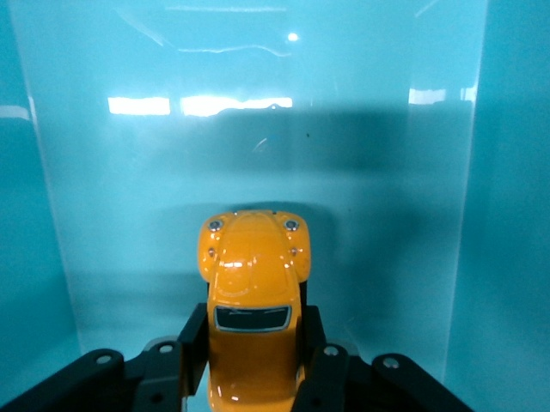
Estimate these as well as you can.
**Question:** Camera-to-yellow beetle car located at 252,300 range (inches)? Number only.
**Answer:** 5.1

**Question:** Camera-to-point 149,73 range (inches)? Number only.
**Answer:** 6.4

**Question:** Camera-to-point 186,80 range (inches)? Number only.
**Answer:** 6.5

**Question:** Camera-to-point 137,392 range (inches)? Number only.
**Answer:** 3.5

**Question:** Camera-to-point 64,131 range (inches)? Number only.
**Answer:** 6.7

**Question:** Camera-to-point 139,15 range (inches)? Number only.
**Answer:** 6.2

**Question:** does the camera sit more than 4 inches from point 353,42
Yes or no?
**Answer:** Yes

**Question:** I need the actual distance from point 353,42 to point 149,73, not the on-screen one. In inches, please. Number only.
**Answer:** 4.0

